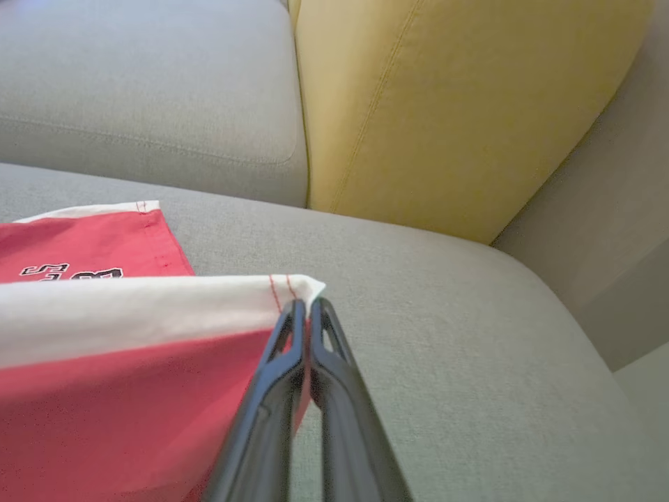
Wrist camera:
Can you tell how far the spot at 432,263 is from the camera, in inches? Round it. 13
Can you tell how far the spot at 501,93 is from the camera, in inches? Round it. 16
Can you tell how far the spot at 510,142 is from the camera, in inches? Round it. 18
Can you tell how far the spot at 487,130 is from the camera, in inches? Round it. 17
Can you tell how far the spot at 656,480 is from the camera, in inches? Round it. 9
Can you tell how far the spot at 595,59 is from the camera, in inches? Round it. 16
